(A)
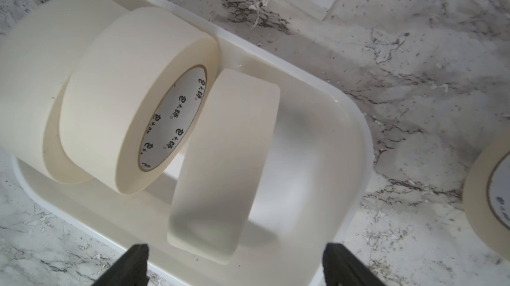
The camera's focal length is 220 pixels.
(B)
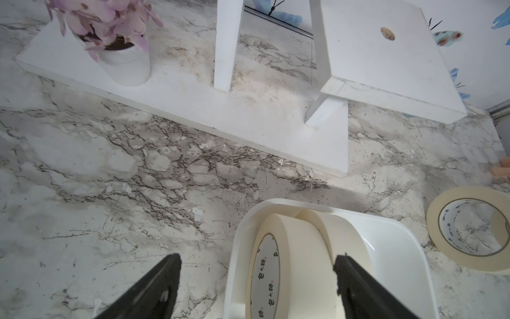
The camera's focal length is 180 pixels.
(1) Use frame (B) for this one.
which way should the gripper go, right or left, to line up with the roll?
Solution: Right.
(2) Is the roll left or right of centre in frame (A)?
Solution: Left.
